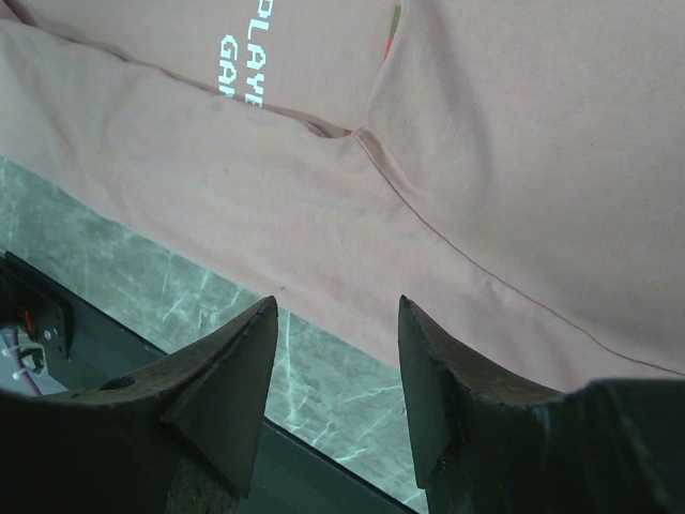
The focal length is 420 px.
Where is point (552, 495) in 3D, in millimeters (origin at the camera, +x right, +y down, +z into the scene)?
(20, 24, 41)

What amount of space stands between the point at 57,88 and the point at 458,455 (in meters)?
0.403

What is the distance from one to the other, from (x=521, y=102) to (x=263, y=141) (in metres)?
0.144

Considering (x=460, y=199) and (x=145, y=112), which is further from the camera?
(x=145, y=112)

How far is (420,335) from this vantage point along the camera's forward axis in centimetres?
10.4

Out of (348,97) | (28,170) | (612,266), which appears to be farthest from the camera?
(28,170)

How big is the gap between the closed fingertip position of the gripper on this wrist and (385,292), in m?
0.095

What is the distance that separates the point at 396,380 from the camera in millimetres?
257

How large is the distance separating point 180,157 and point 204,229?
0.052m

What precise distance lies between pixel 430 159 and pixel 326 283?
9.9 centimetres

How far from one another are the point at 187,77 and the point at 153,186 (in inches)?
3.46

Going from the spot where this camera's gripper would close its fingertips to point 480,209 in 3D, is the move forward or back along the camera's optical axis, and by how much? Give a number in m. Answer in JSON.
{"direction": "forward", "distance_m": 0.054}

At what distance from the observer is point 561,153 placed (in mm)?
180

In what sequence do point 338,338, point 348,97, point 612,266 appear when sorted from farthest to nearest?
point 338,338, point 348,97, point 612,266

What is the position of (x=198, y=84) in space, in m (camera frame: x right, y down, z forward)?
(-0.096, -0.108, 0.264)

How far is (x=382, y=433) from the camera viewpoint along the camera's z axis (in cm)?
27.4

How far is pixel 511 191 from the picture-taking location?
0.194 metres

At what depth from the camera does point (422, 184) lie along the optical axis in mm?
212

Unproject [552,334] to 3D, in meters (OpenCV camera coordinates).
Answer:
(0.098, 0.039, 0.204)

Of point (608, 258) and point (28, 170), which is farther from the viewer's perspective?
point (28, 170)

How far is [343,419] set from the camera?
287 mm

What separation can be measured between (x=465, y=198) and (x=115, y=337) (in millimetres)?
351

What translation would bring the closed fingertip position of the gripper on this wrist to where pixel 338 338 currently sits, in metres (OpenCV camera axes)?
(-0.003, 0.035, 0.120)

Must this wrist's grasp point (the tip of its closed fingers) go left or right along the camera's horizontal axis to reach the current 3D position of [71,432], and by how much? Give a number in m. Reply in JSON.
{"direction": "left", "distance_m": 0.026}

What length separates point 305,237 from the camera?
25.7 cm

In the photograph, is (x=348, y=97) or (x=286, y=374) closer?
(x=348, y=97)

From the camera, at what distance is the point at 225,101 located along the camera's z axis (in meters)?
0.256
